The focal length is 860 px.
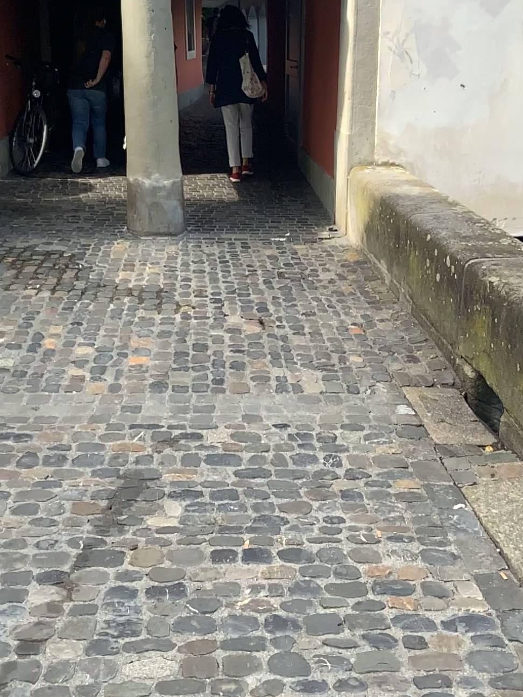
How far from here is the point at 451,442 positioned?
3.57 metres

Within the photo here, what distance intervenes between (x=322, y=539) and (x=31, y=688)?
105 cm

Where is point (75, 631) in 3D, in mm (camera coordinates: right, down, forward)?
(-499, 762, 2374)

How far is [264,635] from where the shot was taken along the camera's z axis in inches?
93.9

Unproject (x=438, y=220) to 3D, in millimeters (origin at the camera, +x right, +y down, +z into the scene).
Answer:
(939, -680, 4507)

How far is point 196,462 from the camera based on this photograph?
10.9 feet

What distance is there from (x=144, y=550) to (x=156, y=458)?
62cm

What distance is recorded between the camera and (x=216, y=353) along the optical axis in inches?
170

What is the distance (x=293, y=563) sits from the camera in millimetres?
2723

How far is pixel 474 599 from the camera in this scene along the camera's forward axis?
8.36ft

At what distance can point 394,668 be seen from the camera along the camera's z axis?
90.0 inches

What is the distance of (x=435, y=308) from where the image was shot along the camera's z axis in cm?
457

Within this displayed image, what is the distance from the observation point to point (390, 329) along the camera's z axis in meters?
4.85

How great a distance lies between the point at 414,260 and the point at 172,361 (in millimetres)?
1518

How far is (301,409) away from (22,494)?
127 cm

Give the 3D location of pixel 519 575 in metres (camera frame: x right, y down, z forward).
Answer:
(0.79, 0.70, 2.65)
